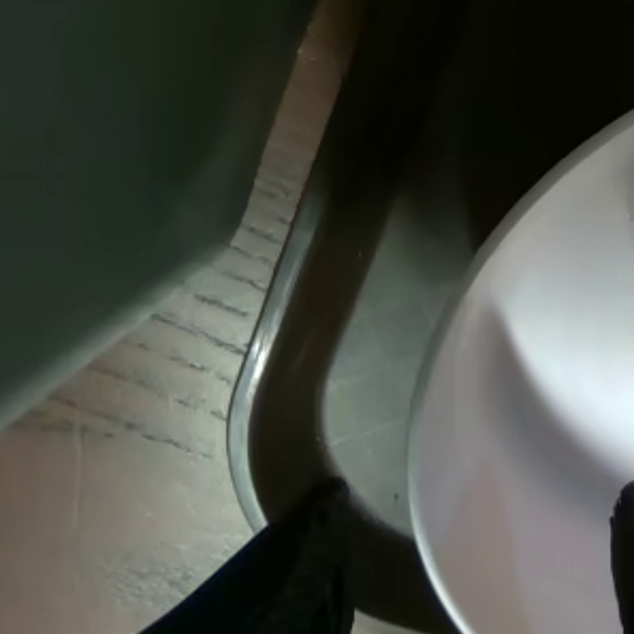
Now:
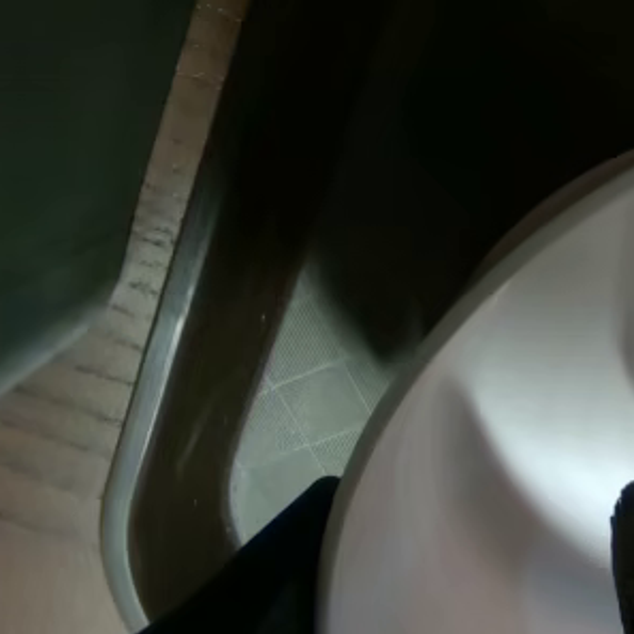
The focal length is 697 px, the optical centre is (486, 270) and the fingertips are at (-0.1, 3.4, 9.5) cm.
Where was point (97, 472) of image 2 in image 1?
[213, 391]
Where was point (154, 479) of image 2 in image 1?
[267, 396]
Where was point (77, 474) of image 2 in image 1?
[197, 392]
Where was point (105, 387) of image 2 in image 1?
[224, 316]
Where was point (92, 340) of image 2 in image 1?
[217, 276]
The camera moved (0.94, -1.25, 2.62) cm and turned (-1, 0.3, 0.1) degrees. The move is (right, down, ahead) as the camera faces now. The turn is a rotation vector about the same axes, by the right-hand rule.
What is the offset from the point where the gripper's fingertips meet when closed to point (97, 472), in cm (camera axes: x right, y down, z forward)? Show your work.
Same point in image 1: (213, 391)
Lens distortion: small
Corrected for the turn = (213, 391) rotated by (1, -0.3, -0.1) degrees = (210, 379)
Disparity in x = 210 - 97 = 113 px
Pixels from centre = 210 - 486 = -276 px
Depth = (focal length · move right - pixels from centre · move ahead) / disparity = (697 · 0.94 - (-276) · 2.62) / 113 = (655.18 - (-723.12)) / 113 = 1378.3 / 113 = 12.2 cm
Right of the camera = (x - centre x) · depth / focal length = (97 - 486) · 12.2 / 697 = -6.8 cm
Down from the camera = (y - centre y) · depth / focal length = (472 - 270) · 12.2 / 697 = 3.5 cm
Offset = (right, down, depth) - fingertips = (-6.8, 3.5, 12.2) - (-0.1, 3.4, 9.5) = (-6.7, 0.1, 2.7) cm
Between the fingers? no
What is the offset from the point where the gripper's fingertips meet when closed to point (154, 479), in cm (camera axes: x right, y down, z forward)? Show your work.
Same point in image 1: (267, 396)
Lens distortion: small
Corrected for the turn = (267, 396) rotated by (1, -0.3, -0.1) degrees = (264, 384)
Disparity in x = 264 - 154 = 110 px
Pixels from centre = 264 - 486 = -222 px
Depth = (focal length · move right - pixels from centre · move ahead) / disparity = (697 · 0.94 - (-222) · 2.62) / 110 = (655.18 - (-581.64)) / 110 = 1236.82 / 110 = 11.2 cm
Right of the camera = (x - centre x) · depth / focal length = (154 - 486) · 11.2 / 697 = -5.3 cm
Down from the camera = (y - centre y) · depth / focal length = (479 - 270) · 11.2 / 697 = 3.4 cm
Offset = (right, down, depth) - fingertips = (-5.3, 3.4, 11.2) - (-0.1, 3.4, 9.5) = (-5.2, 0.0, 1.7) cm
Between the fingers? no
